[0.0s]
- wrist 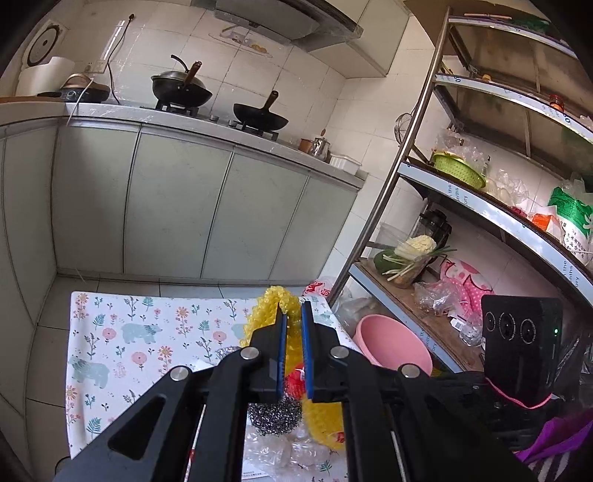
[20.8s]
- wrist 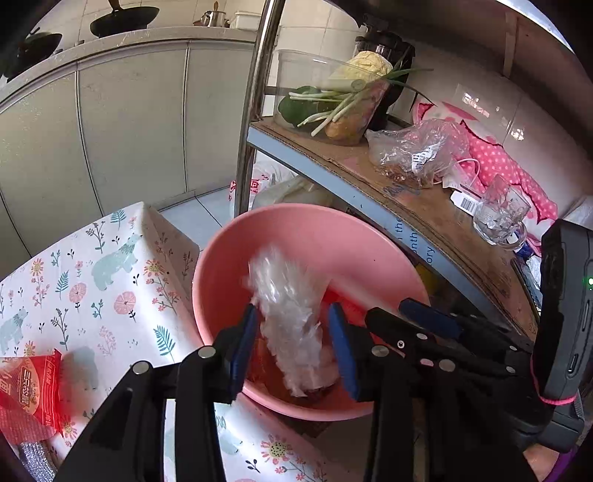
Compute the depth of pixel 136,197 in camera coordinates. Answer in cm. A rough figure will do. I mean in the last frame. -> 73
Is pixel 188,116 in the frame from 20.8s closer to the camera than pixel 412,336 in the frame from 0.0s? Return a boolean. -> false
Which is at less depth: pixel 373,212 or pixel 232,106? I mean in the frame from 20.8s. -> pixel 373,212
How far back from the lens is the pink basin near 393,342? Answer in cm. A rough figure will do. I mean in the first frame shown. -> 56
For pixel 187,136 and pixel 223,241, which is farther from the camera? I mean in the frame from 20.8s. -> pixel 187,136
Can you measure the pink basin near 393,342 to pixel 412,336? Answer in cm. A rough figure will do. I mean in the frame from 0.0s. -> 6
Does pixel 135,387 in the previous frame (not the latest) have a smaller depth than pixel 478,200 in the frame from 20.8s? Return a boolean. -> true
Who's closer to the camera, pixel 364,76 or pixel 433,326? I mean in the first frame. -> pixel 433,326
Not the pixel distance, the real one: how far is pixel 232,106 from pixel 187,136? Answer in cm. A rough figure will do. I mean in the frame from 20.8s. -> 22
